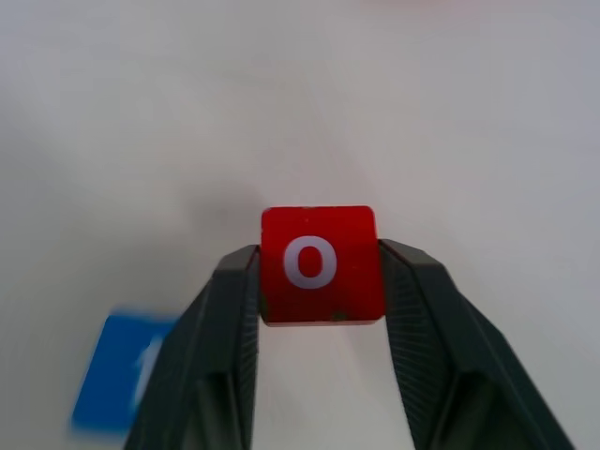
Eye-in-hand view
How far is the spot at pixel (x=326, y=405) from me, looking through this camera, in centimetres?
Approximately 9.5 centimetres.
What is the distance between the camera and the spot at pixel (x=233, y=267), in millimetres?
Maybe 80 millimetres.
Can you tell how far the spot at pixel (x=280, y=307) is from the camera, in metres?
About 0.094 metres from the camera.
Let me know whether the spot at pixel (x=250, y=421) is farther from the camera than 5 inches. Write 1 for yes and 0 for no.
0
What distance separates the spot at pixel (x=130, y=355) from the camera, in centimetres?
I'd say 10.3 centimetres.
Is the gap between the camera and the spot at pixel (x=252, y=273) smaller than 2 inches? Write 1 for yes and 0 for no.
0
